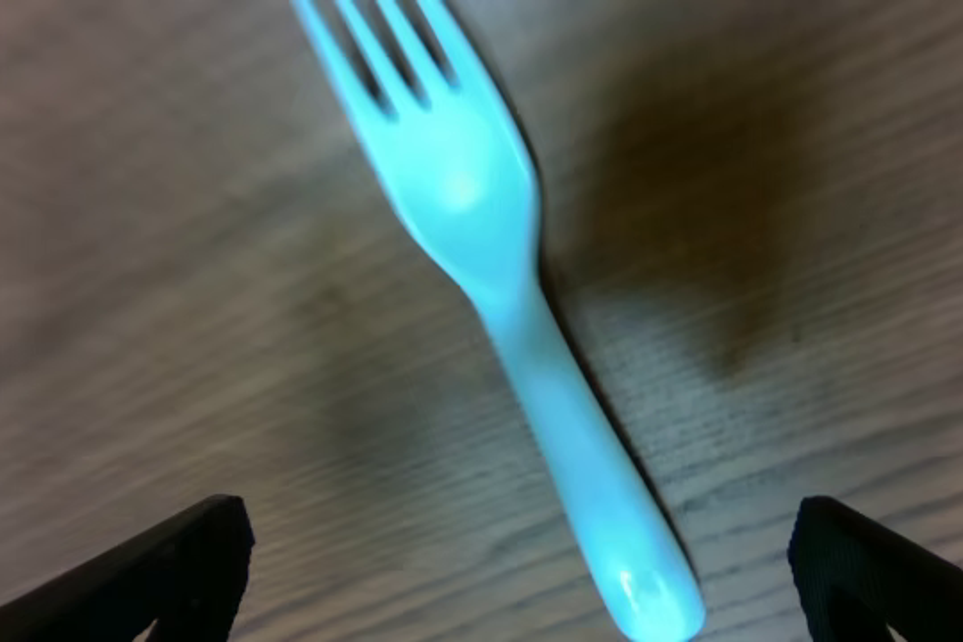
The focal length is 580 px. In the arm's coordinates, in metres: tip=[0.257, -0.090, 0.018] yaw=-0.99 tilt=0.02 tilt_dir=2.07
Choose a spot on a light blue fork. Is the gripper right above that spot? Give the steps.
Light blue fork: at (439, 136)
Where the gripper would land: (515, 428)
Error right in the picture ≈ -0.013 m
Error up in the picture ≈ 0.059 m
Picture right, in the arm's axes = (cos(yaw), sin(yaw)) = (cos(-0.99), sin(-0.99)) = (0.549, -0.836)
Picture up, in the arm's axes = (-sin(yaw), cos(yaw)) = (0.836, 0.549)
Move = error right · picture right + error up · picture up = -0.013 · (0.549, -0.836) + 0.059 · (0.836, 0.549) = (0.042, 0.043) m
Target = tip + move = (0.257, -0.090) + (0.042, 0.043) = (0.299, -0.047) m
Length of the move = √(0.042² + 0.043²) = 0.060 m
Lined up (within 0.02 m)? 0.060 ≥ 0.02, so no
